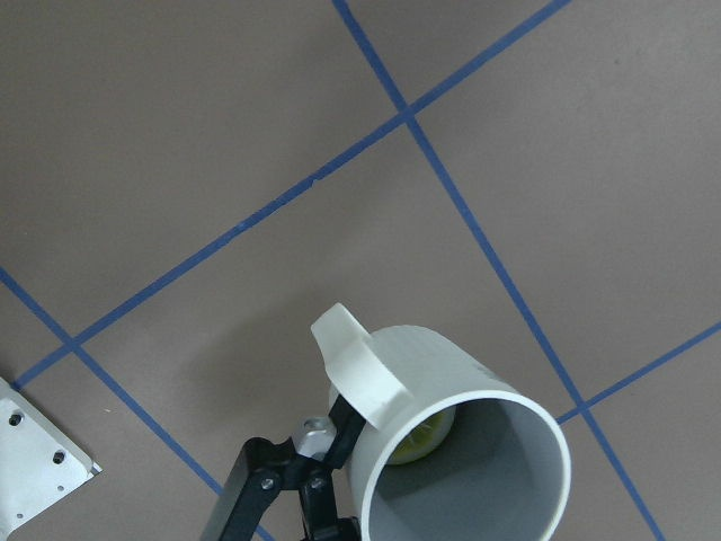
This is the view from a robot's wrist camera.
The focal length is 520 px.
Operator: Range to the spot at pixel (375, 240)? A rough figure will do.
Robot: ~517 mm
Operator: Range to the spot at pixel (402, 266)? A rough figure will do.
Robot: ~529 mm
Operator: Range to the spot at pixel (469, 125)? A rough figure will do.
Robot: ~488 mm
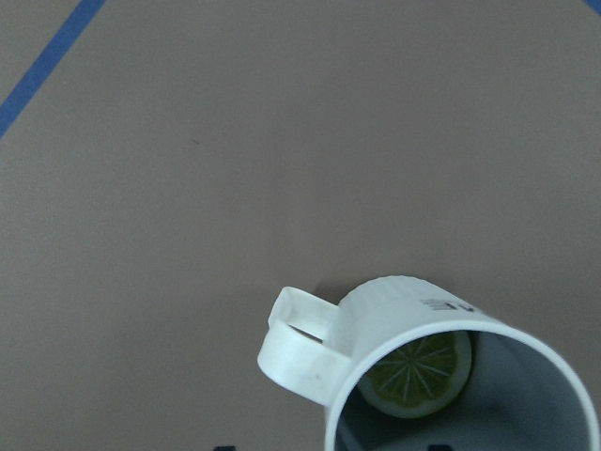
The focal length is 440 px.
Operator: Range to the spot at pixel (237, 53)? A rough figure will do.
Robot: ~218 mm
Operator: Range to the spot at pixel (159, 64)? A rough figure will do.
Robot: ~219 mm
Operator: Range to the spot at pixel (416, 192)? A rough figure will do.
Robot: ~222 mm
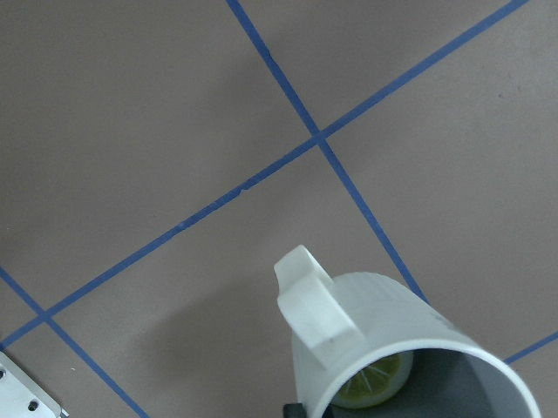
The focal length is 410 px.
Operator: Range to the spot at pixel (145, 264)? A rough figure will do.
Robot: ~478 mm
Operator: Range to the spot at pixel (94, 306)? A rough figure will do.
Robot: ~492 mm
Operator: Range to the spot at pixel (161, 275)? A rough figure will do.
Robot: ~483 mm
